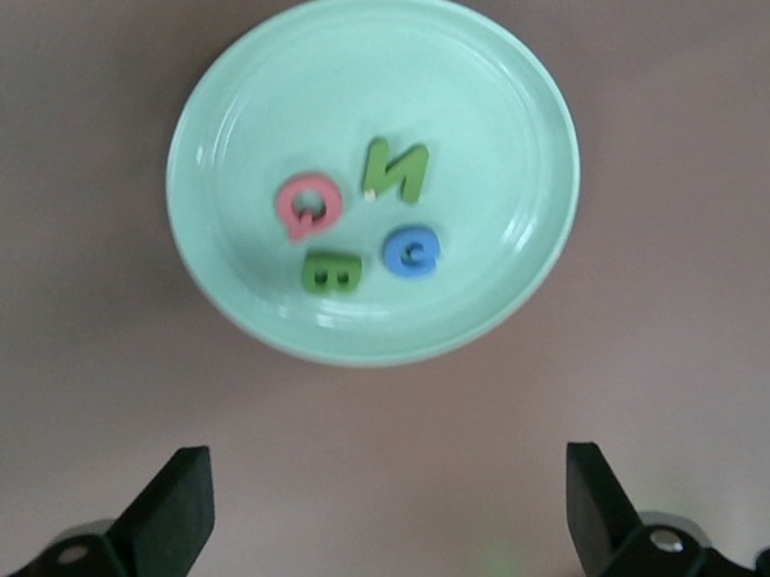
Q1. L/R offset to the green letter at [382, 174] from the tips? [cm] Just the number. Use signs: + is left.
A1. 1.1

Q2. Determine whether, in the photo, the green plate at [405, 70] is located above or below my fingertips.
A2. Above

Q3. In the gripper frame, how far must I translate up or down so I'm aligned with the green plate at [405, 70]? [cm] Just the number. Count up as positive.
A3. 12.3

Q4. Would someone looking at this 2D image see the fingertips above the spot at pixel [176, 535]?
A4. Yes

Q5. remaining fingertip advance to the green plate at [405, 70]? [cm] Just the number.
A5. 13.4

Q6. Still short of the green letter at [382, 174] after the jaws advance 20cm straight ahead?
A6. No

